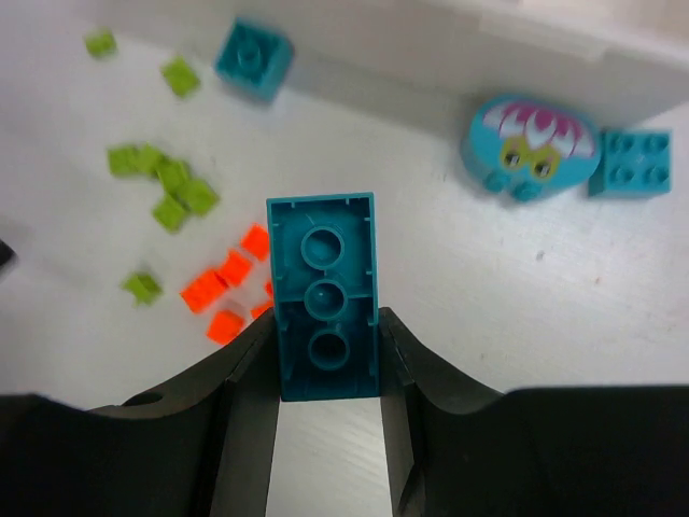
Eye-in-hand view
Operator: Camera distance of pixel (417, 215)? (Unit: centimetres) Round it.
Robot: It's 24 centimetres away.
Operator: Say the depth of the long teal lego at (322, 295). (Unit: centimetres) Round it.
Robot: Maybe 13 centimetres.
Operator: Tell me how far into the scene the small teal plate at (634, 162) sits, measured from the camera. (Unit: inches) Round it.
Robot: The depth is 8 inches.
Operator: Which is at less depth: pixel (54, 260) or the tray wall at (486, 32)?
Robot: It's the tray wall at (486, 32).
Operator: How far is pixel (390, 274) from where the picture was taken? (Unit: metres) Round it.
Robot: Somewhere near 0.24 metres.
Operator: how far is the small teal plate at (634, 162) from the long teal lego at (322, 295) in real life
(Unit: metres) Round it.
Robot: Roughly 0.18 metres in a straight line.
